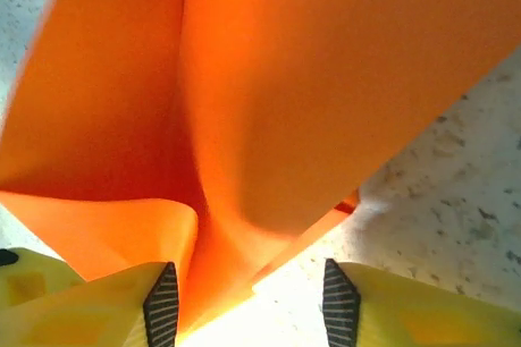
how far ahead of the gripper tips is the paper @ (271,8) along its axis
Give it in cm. About 1.6 cm
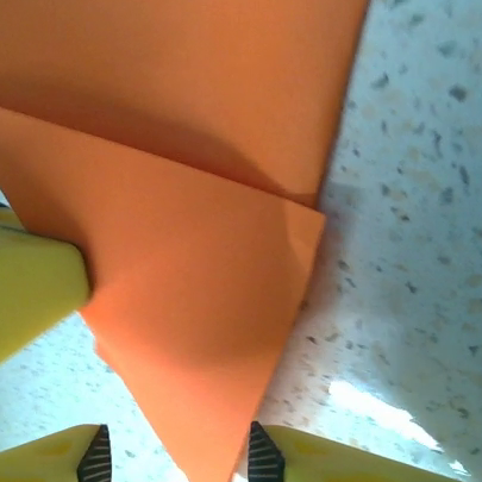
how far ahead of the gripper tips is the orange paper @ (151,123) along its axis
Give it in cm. About 4.1 cm
